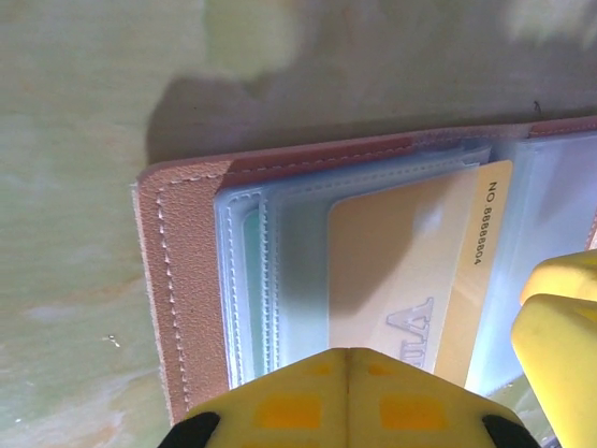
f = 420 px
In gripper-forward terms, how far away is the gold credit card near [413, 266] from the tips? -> 17 millimetres.
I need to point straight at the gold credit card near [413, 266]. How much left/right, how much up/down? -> Right: 16 millimetres, up: 9 millimetres.
